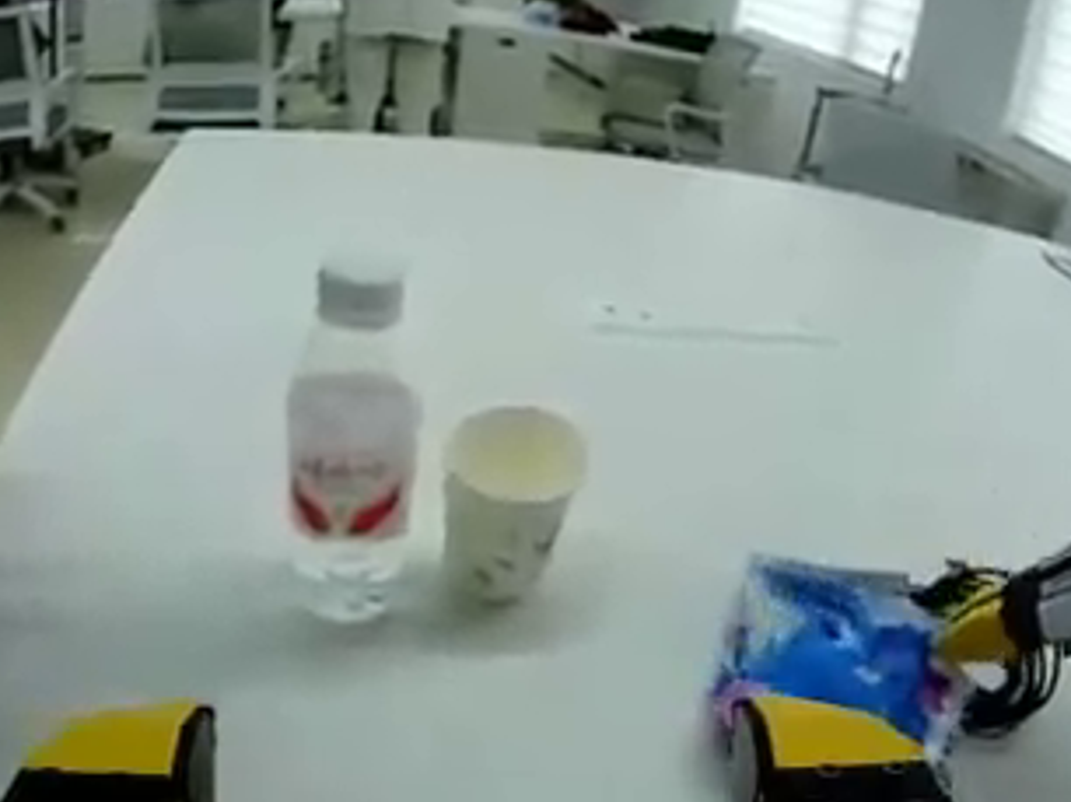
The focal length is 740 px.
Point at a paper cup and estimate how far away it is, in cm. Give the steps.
Position in the image: (512, 467)
Opposite edges: (514, 408), (514, 600)
Size in the image = 600 − 408 = 192 px
Actual size ≈ 9.6 cm
Distance from the camera = focal length × actual size / size in the image = 740 × 9.6 / 192 = 37.0 cm
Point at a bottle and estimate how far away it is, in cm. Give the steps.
Position in the image: (351, 404)
Opposite edges: (288, 439), (414, 439)
Size in the image = 414 − 288 = 126 px
Actual size ≈ 5.0 cm
Distance from the camera = focal length × actual size / size in the image = 740 × 5.0 / 126 = 29.4 cm
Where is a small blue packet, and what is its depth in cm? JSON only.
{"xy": [834, 635], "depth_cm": 32.5}
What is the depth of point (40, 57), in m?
2.064
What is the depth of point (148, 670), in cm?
30.2
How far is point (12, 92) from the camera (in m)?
2.045
